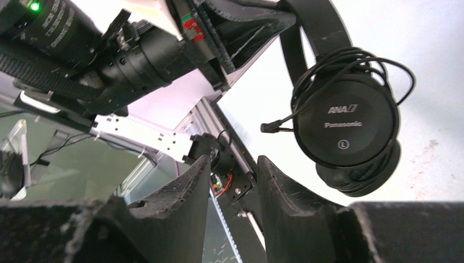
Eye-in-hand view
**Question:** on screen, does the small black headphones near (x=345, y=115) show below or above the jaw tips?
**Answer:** above

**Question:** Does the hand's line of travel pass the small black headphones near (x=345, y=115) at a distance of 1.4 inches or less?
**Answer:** no

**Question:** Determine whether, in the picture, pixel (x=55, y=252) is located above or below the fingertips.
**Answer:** below

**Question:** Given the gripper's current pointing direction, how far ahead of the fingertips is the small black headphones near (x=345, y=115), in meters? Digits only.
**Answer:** 0.026

